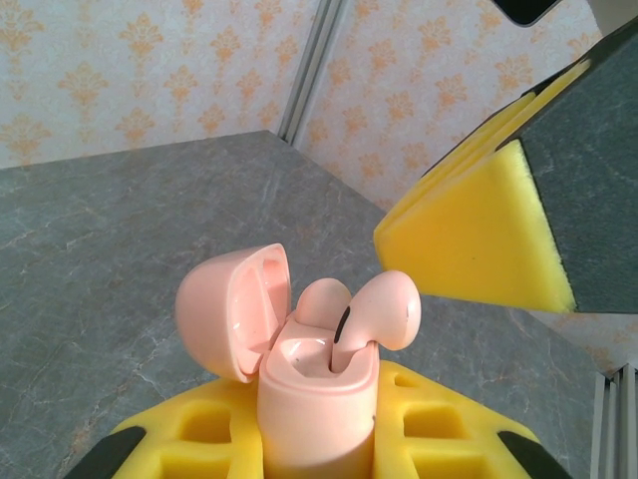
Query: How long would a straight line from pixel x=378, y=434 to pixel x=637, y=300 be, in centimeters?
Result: 5.5
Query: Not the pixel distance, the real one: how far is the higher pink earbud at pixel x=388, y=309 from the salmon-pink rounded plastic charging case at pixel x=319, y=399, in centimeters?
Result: 2.2
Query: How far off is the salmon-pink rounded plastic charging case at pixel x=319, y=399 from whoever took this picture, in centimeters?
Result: 5.8
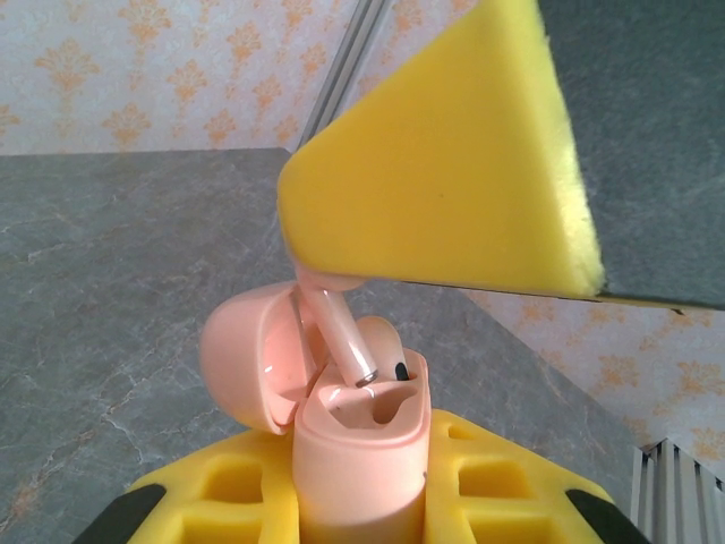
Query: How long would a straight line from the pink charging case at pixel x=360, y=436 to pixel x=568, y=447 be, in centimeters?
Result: 53.6
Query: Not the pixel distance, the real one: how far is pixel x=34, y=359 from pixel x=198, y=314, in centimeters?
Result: 13.0
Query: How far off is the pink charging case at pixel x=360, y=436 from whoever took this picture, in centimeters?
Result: 5.9
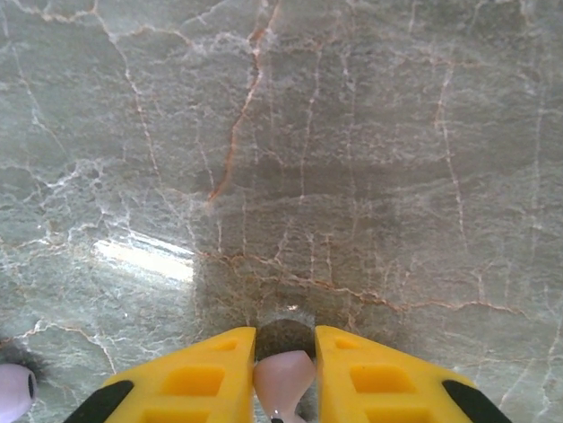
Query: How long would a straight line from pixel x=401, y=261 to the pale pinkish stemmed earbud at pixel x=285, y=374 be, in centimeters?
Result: 4.1
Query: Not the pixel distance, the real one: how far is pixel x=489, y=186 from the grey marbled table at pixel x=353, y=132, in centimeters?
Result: 3.3
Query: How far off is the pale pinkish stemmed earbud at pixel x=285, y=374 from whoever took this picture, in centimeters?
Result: 8.9
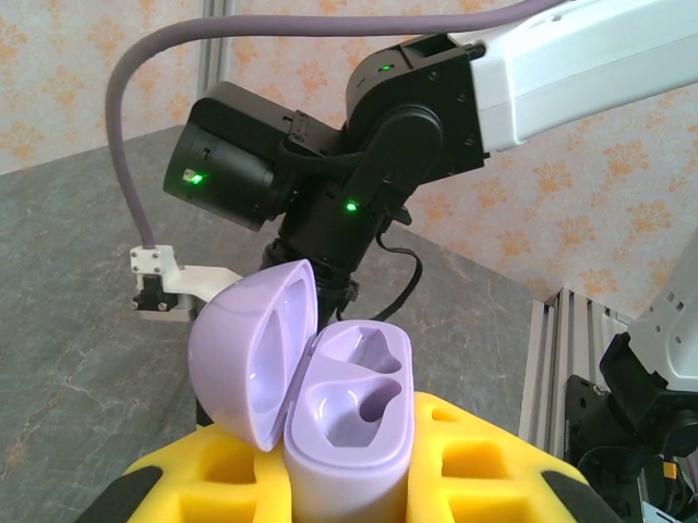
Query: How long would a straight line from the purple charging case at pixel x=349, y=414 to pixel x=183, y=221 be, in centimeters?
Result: 55.6
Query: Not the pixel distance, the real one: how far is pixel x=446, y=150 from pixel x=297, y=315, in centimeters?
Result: 15.2
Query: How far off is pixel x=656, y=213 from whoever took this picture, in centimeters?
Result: 60.6
